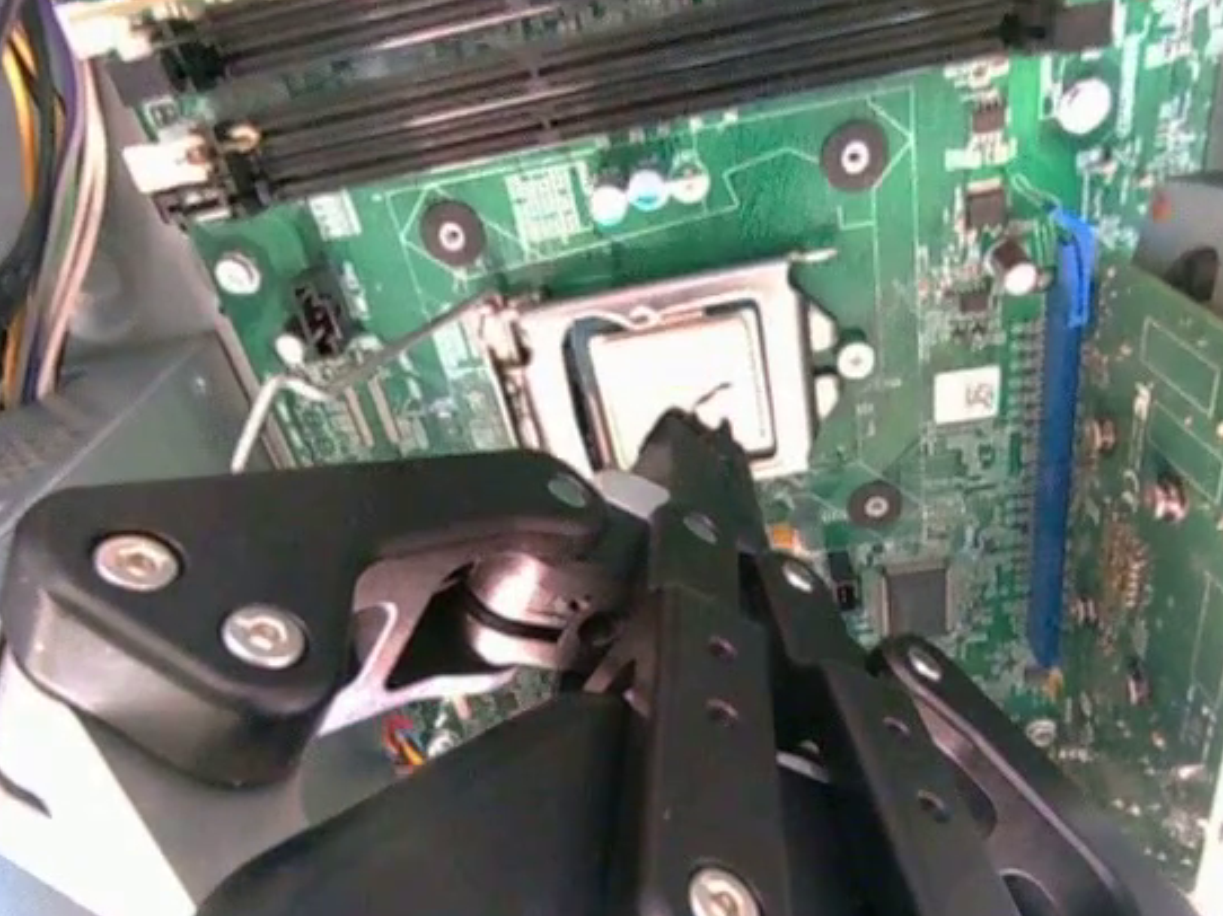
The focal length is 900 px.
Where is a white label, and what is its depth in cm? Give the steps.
Location: (969, 393)
Edges: (935, 394), (998, 394)
Apparent size = 998 - 935 = 63 px
Real size ≈ 1.3 cm
Depth = focal length · real size / apparent size = 900 · 1.3 / 63 = 18.6 cm
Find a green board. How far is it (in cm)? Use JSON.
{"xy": [908, 253], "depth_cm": 16.7}
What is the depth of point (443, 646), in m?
0.108
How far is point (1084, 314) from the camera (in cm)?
15.7
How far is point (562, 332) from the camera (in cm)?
17.0
